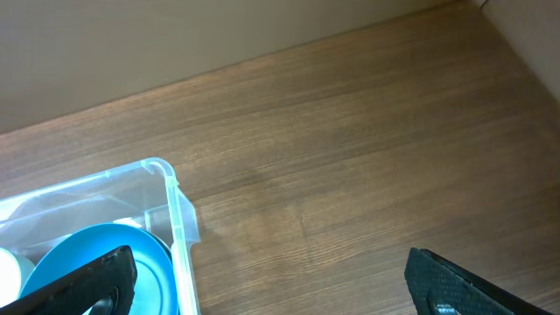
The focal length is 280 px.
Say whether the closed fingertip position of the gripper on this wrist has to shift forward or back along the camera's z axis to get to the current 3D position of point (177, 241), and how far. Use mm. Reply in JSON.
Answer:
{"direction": "forward", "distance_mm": 191}

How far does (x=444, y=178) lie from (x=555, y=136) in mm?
206

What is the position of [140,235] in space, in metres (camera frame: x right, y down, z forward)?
(-0.176, 0.102, 0.362)

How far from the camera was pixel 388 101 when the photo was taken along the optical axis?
49.6 centimetres

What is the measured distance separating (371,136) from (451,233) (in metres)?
0.186

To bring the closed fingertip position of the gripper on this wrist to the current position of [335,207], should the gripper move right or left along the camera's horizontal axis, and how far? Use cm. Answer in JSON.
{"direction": "right", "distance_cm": 8.8}

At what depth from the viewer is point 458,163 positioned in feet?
1.474

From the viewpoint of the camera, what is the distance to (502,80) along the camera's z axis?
50.5cm

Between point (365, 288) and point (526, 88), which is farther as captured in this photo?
point (526, 88)

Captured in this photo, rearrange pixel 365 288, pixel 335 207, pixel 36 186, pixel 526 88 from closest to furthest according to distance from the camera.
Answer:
pixel 365 288 < pixel 335 207 < pixel 36 186 < pixel 526 88

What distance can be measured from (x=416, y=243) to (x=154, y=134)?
453 millimetres

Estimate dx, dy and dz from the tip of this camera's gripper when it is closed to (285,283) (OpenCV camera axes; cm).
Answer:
(1.2, 14.2, 29.9)

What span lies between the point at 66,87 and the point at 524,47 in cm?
80.8

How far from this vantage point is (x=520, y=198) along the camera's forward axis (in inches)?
16.71

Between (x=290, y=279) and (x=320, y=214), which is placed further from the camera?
(x=320, y=214)

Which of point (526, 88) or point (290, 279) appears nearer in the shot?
point (290, 279)

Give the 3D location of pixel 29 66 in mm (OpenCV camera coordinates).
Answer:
(-361, -132, 410)

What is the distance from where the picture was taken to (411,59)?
1.737 feet

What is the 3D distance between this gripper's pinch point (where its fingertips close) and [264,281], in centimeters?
33.3

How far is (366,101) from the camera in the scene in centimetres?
49.9

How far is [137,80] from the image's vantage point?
498 millimetres

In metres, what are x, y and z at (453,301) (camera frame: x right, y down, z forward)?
(0.046, 0.037, 0.073)

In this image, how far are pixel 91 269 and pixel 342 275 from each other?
37.6 centimetres

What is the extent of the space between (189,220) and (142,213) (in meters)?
0.081

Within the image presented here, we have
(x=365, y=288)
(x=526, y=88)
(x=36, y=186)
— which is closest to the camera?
(x=365, y=288)

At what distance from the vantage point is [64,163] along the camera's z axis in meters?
0.478

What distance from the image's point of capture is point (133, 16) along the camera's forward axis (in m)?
0.392
